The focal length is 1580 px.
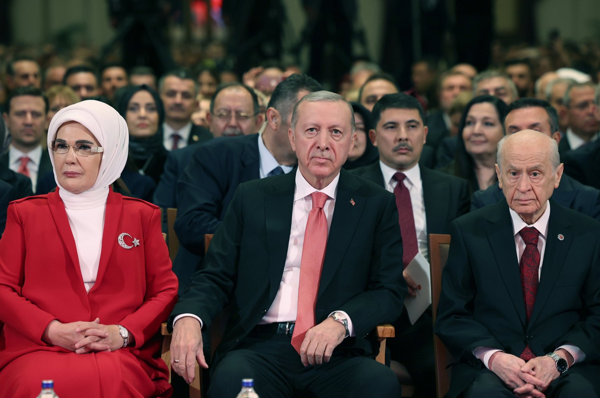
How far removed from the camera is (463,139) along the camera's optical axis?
988cm

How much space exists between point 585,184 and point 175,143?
4.41 metres

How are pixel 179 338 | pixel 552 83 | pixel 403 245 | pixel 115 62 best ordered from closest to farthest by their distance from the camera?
pixel 179 338
pixel 403 245
pixel 552 83
pixel 115 62

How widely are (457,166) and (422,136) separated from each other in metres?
0.82

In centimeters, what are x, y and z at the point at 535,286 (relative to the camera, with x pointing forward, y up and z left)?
(653, -36, -97)

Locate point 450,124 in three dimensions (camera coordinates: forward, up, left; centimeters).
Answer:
(1342, 63, -128)

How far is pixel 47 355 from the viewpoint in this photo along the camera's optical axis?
19.7 feet

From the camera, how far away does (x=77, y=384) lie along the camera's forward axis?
5.81 m

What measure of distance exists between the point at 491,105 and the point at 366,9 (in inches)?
855

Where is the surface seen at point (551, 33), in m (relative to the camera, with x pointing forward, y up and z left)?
(24.50, 2.56, -3.89)

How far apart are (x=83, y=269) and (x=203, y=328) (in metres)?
0.58

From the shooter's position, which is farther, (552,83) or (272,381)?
(552,83)

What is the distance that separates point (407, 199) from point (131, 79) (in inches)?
287

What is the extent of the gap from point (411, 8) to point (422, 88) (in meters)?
2.48

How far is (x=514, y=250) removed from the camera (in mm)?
6590

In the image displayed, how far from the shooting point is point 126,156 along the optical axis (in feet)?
22.3

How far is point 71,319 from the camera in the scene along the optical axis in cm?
626

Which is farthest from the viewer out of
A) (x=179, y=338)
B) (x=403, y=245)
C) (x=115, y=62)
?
(x=115, y=62)

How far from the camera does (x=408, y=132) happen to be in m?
9.00

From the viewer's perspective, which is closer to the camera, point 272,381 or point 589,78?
point 272,381

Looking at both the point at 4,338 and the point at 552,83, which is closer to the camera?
the point at 4,338

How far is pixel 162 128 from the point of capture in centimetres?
1192

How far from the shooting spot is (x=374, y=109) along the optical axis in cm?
954
